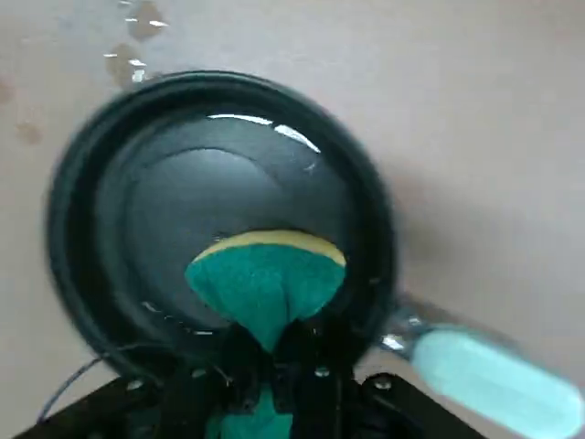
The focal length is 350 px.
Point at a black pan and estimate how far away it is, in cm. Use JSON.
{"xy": [197, 159], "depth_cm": 17.6}
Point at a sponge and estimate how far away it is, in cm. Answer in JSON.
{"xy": [267, 279], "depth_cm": 13.4}
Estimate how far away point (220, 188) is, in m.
0.178
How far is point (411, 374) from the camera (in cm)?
19.1
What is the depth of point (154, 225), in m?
0.186
